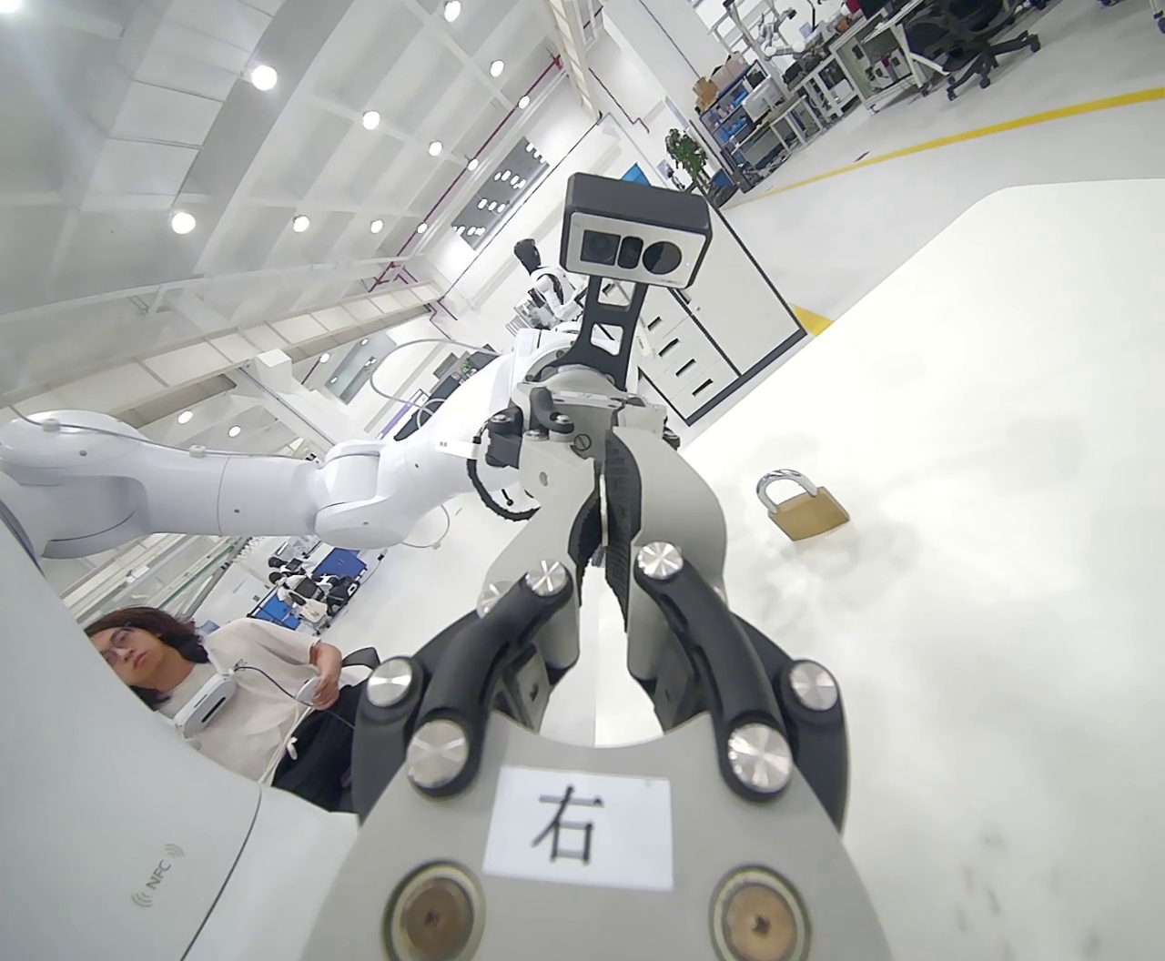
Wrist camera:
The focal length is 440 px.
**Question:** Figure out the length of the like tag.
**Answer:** ~0.022 m

